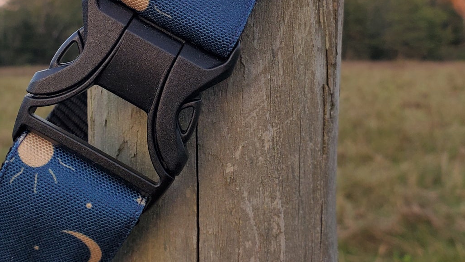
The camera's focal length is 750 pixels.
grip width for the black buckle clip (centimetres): 4.4
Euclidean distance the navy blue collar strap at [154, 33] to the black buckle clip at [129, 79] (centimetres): 1.5
